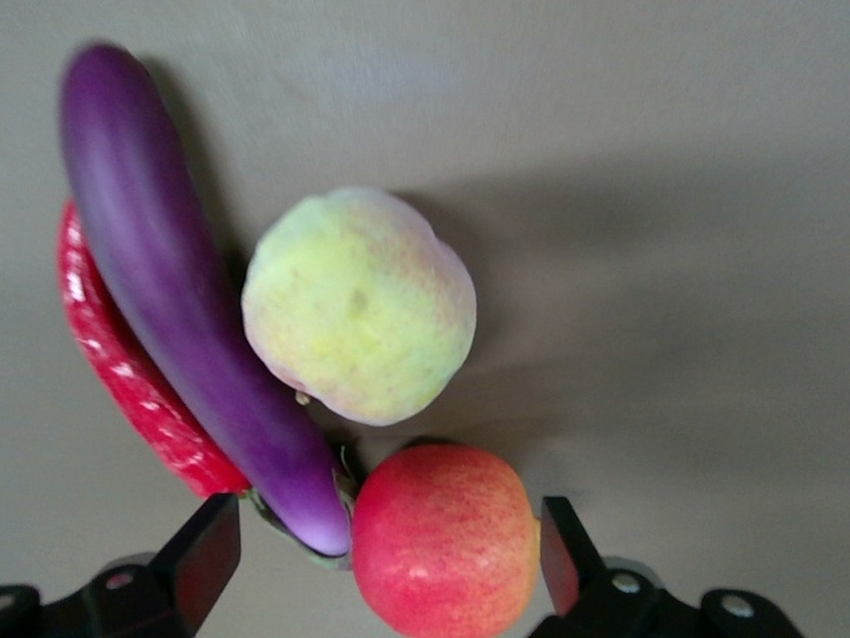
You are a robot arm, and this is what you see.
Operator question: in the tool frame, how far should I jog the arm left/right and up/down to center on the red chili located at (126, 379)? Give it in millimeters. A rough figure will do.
left by 110, up by 31
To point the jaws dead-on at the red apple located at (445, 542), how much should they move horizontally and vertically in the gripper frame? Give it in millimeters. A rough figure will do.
right by 17, down by 22
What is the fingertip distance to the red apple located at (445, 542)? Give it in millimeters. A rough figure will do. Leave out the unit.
32
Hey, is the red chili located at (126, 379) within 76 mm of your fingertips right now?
No.
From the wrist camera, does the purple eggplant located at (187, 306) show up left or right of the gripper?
left
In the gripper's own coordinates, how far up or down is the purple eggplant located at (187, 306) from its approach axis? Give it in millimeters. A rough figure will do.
up by 62
